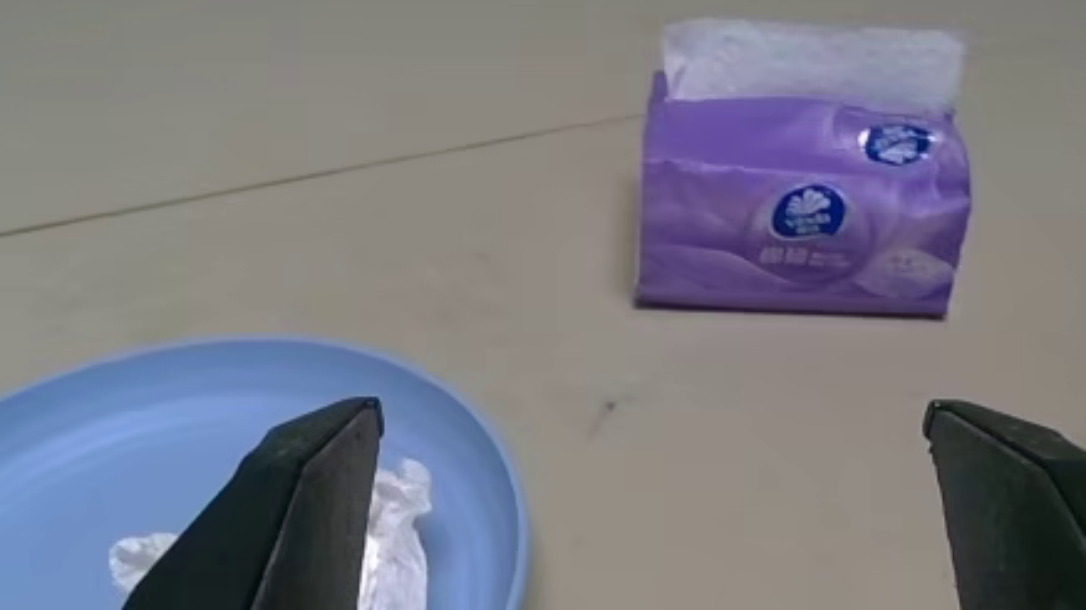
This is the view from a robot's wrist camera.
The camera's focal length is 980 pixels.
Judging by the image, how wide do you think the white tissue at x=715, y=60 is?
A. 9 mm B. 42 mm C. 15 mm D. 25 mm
D
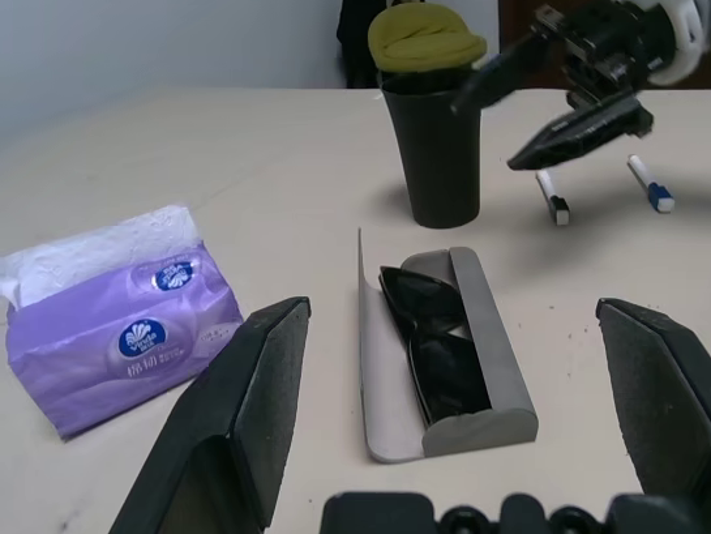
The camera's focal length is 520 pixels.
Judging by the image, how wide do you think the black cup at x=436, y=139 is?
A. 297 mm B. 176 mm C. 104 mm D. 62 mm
D
